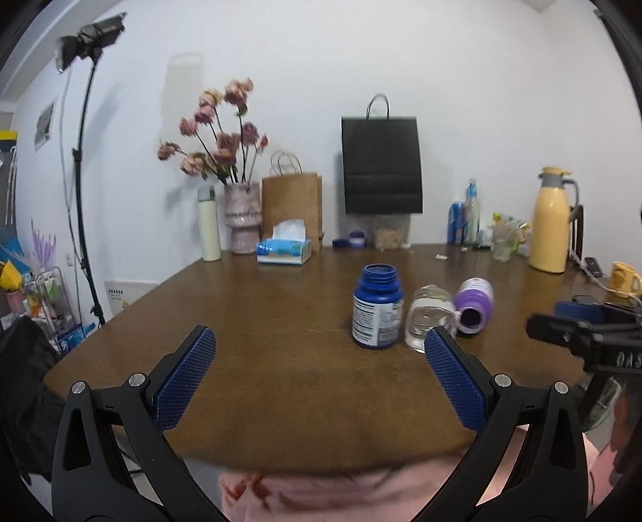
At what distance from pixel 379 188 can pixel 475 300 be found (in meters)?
0.528

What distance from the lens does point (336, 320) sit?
1.207 ft

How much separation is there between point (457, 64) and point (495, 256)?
2.780ft

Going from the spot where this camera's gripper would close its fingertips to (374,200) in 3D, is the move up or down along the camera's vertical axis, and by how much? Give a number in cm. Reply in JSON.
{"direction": "up", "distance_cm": 20.5}

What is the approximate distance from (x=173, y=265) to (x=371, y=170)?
87.3 centimetres

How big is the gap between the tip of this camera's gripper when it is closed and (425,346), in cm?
5.8

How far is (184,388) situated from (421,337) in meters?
0.279

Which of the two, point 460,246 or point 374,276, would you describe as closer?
point 374,276

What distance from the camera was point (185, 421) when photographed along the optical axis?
16.9 centimetres

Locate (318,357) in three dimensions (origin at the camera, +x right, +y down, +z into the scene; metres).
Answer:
(0.000, 0.123, 0.281)

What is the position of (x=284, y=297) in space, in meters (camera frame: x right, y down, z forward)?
(-0.065, 0.079, 0.459)

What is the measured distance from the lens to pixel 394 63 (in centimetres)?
72.7

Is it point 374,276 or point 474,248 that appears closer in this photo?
point 374,276

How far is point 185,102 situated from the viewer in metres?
0.765

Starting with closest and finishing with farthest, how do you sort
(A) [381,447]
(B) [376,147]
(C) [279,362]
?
1. (A) [381,447]
2. (C) [279,362]
3. (B) [376,147]

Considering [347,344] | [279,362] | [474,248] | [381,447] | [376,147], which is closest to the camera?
[381,447]

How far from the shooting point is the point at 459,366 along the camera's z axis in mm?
73

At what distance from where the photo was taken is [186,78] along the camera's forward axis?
735 mm

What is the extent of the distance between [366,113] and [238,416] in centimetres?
93.4

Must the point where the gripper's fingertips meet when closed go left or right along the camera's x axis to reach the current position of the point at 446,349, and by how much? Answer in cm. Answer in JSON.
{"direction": "right", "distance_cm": 5.1}

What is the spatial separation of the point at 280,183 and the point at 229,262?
31.4 cm

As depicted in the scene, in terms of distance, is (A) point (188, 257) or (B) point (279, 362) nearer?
(B) point (279, 362)

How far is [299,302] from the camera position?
0.439 m

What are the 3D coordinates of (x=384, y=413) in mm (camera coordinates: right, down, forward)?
(60, 145, 188)

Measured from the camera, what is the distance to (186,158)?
2.080ft

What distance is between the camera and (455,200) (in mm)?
864

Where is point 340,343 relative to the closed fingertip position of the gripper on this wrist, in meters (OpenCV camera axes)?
(0.028, 0.080, 0.180)
